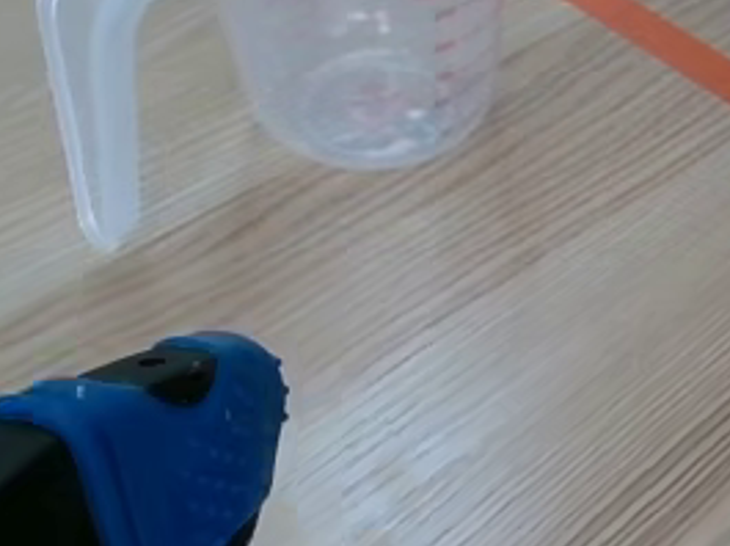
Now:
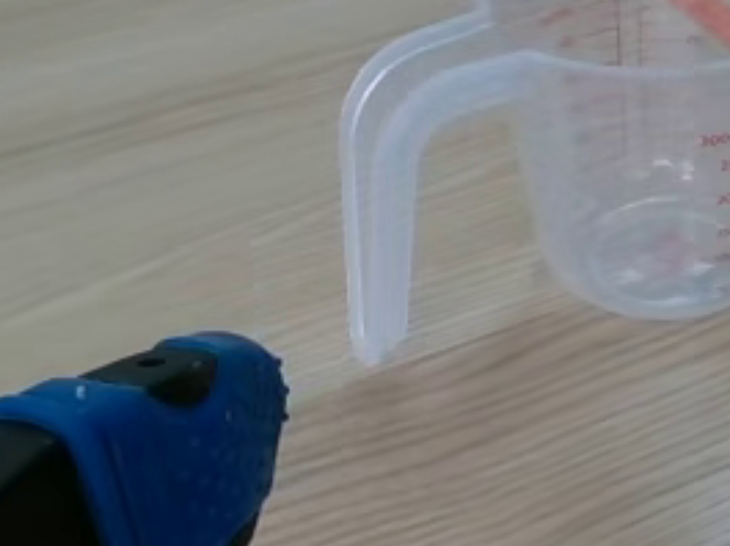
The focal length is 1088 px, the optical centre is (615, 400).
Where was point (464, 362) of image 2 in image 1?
[202, 235]
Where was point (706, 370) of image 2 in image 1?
[440, 211]
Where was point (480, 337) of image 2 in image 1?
[212, 209]
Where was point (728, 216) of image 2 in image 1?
[443, 63]
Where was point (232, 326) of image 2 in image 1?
out of view
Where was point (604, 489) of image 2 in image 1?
[373, 333]
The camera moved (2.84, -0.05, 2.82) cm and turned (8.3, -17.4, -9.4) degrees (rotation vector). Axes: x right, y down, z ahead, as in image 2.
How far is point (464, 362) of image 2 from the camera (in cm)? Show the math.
Same point in image 1: (202, 235)
Lens distortion: small
Corrected for the turn = (202, 235) rotated by (-8.3, 17.4, 9.4) degrees = (570, 365)
Parallax in x = 570 - 464 = 106 px
Pixels from centre = 570 - 615 = -45 px
Depth = (focal length * move right - pixels from centre * move ahead) / parallax = (1088 * 2.84 - (-45) * 2.82) / 106 = (3089.92 - (-126.9)) / 106 = 3216.82 / 106 = 30.3 cm
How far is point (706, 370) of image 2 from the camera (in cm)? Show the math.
Same point in image 1: (440, 211)
Lens distortion: small
Corrected for the turn = (440, 211) rotated by (-8.3, 17.4, 9.4) degrees = (792, 372)
Parallax in x = 792 - 706 = 86 px
Pixels from centre = 792 - 615 = 177 px
Depth = (focal length * move right - pixels from centre * move ahead) / parallax = (1088 * 2.84 - 177 * 2.82) / 86 = (3089.92 - 499.14) / 86 = 2590.78 / 86 = 30.1 cm
